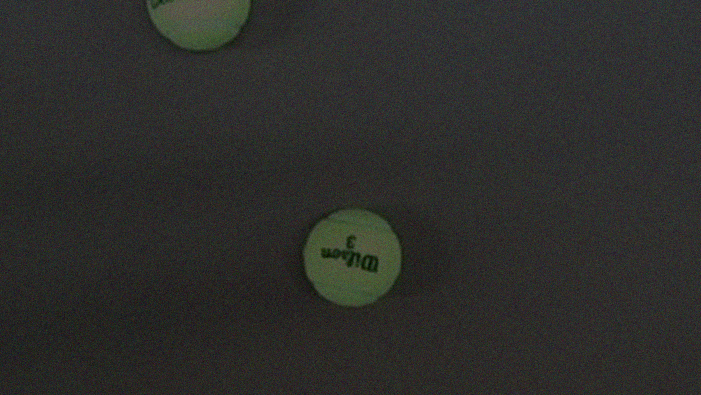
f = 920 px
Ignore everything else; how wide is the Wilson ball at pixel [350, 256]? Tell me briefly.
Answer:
That'd be about 6.9 cm.
